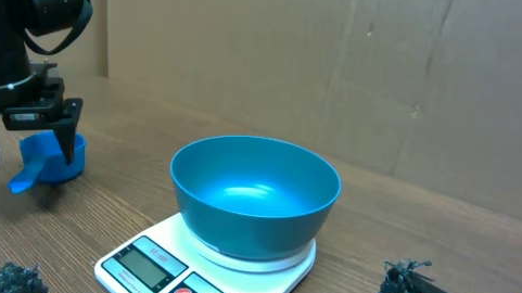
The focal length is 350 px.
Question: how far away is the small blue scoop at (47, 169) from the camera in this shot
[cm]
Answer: 47 cm

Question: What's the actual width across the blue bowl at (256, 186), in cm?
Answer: 13 cm

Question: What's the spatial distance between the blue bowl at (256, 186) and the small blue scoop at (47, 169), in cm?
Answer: 28 cm

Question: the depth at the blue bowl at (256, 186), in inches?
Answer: 17 in

